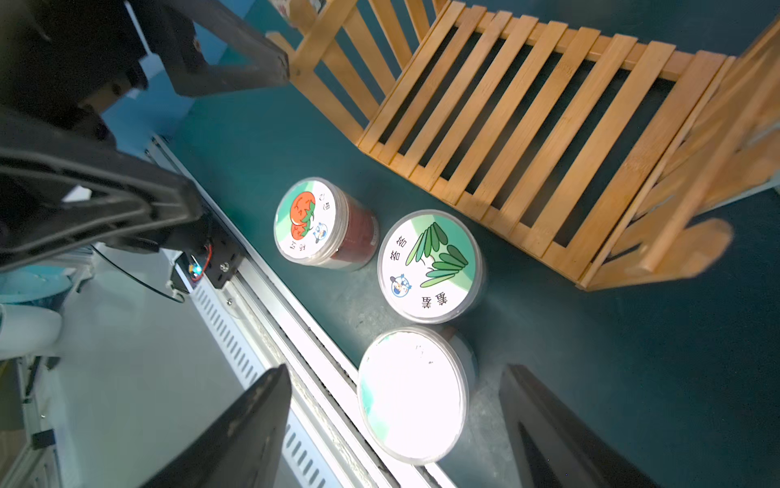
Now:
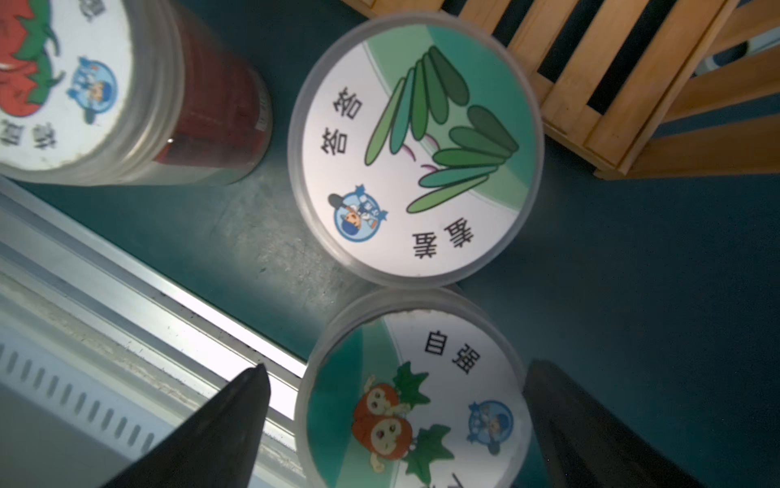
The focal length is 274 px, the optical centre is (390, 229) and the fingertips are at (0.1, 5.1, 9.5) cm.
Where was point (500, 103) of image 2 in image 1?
[460, 244]
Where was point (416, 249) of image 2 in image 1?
[422, 303]
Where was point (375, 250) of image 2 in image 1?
[405, 302]
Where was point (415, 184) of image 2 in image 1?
[424, 275]
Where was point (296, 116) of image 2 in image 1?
[383, 244]
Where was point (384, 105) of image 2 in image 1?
[414, 243]
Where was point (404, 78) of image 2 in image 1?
[423, 233]
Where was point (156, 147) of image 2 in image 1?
[332, 252]
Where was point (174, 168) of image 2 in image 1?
[335, 261]
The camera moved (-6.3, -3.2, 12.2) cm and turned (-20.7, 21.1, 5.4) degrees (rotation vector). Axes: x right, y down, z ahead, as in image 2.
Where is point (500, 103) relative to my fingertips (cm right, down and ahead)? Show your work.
In image 1: (460, 244)
Lens distortion: small
Corrected for the turn = (460, 244) rotated by (20.7, -21.1, -5.4) degrees = (354, 140)
Disparity in x = 354 - 500 = -146 px
Pixels from centre = 354 - 390 = -36 px
Depth = (focal length · move right - pixels from centre · move ahead) / disparity = (274 · (-6.3) - (-36) · 12.2) / (-146) = (-1726.2 - (-439.2)) / (-146) = -1287 / (-146) = 8.8 cm
Right of the camera ≈ 3.6 cm
Down from the camera ≈ -3.8 cm
Offset = (right, down, depth) - fingertips = (3.6, -3.8, 8.8) - (0.1, 5.1, 9.5) = (3.5, -8.9, -0.7) cm
If I closed now, would that point be between the fingertips? no
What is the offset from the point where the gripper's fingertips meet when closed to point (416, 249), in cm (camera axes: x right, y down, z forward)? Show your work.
In image 1: (422, 303)
Lens distortion: small
Corrected for the turn = (422, 303) rotated by (20.7, -21.1, -5.4) degrees = (321, 203)
Disparity in x = 321 - 416 = -95 px
Pixels from centre = 321 - 390 = -69 px
Depth = (focal length · move right - pixels from centre · move ahead) / disparity = (274 · (-6.3) - (-69) · 12.2) / (-95) = (-1726.2 - (-841.8)) / (-95) = -884.4 / (-95) = 9.3 cm
Right of the camera = (x - centre x) · depth / focal length = (416 - 390) · 9.3 / 274 = 0.9 cm
Down from the camera = (y - centre y) · depth / focal length = (249 - 229) · 9.3 / 274 = 0.7 cm
Offset = (right, down, depth) - fingertips = (0.9, 0.7, 9.3) - (0.1, 5.1, 9.5) = (0.8, -4.4, -0.2) cm
If I closed now, would that point be between the fingertips? no
